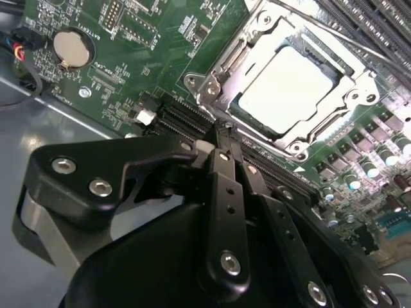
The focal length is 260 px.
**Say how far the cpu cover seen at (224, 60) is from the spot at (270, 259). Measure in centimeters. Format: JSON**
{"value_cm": 10.5}

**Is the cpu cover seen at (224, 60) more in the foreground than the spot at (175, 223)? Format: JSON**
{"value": false}

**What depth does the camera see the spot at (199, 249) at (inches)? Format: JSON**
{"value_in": 2.7}

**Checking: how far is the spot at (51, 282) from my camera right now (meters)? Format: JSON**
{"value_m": 0.238}

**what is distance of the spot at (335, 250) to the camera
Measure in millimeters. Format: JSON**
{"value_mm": 91}

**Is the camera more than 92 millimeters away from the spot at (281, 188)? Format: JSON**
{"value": true}

